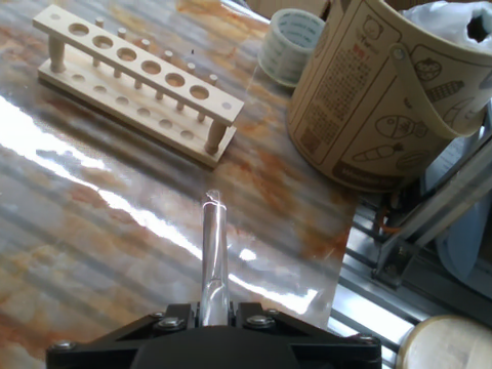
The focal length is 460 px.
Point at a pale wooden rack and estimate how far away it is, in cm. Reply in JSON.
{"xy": [157, 85], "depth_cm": 47.9}
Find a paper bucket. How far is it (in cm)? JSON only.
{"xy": [397, 88], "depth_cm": 45.3}
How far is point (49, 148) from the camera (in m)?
0.497
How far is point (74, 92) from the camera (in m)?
0.543
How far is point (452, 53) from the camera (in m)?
0.407
